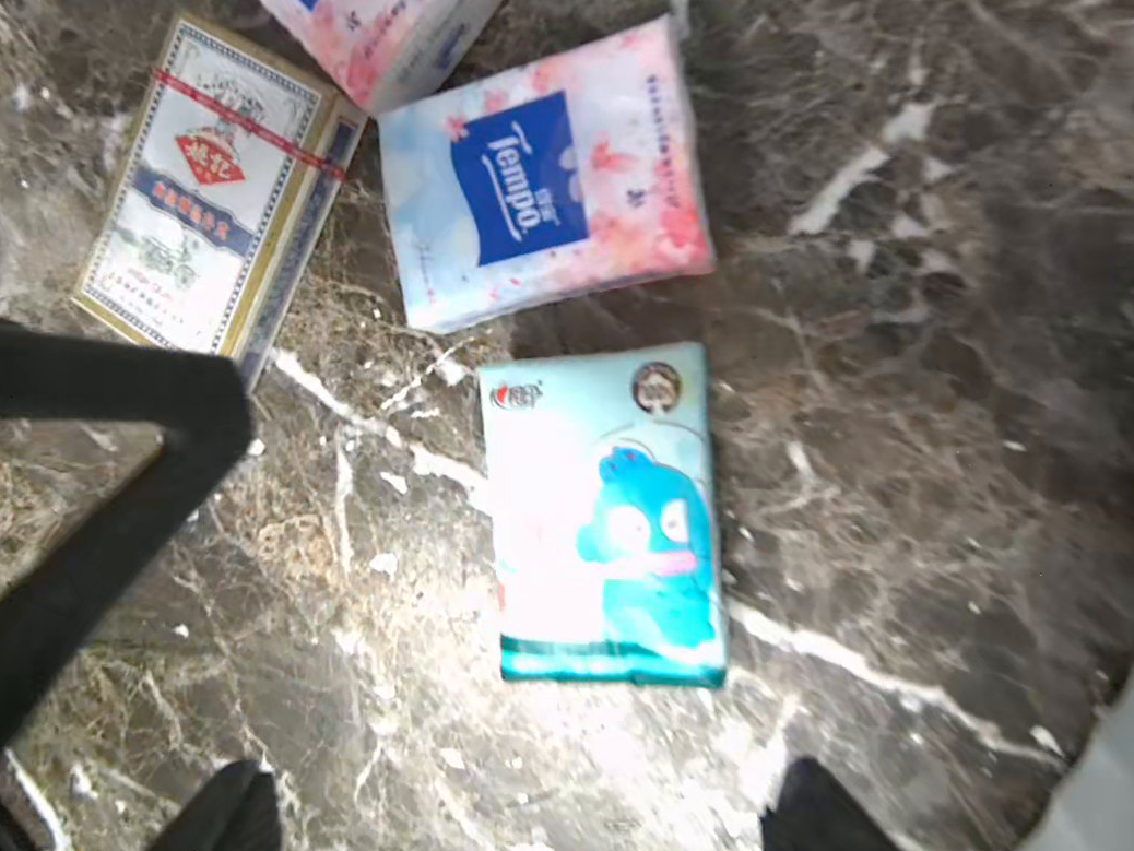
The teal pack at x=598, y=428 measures 5 cm across.
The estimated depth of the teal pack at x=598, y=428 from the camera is 17 cm.
